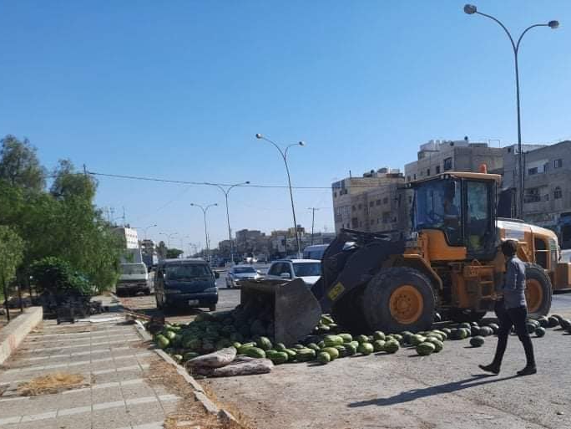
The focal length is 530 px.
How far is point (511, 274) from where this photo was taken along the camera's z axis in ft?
22.2

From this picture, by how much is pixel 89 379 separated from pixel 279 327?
2.95 meters

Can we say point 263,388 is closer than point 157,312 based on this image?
Yes

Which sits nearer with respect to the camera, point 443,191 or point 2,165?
point 443,191

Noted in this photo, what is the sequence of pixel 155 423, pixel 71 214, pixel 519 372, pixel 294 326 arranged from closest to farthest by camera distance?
pixel 155 423 < pixel 519 372 < pixel 294 326 < pixel 71 214

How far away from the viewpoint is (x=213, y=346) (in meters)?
8.77

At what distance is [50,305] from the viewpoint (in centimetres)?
1764

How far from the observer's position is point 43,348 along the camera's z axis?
10.6 meters

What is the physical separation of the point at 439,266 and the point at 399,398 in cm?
540

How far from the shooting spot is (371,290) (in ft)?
31.0

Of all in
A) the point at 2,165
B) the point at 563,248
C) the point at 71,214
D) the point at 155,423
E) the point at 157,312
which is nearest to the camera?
the point at 155,423

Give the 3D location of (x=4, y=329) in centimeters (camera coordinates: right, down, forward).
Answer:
(-568, 231, 1082)

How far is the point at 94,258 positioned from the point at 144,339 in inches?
535

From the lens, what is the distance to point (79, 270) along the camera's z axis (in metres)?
22.4

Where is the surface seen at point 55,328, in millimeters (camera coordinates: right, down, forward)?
(-6111, 3019, 14212)

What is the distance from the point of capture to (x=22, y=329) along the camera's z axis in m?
11.7

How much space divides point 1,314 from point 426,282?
41.2 ft

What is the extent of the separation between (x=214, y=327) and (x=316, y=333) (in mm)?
2014

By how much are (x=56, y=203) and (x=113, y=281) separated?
4.33 metres

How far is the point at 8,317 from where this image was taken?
12505 mm

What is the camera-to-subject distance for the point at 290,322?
8.70 meters

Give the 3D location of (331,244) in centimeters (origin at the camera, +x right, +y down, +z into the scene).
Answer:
(98, 63, 1118)
